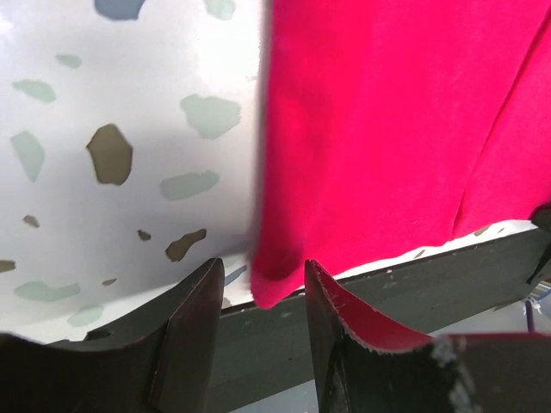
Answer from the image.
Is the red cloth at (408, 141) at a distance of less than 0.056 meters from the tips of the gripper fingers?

nope

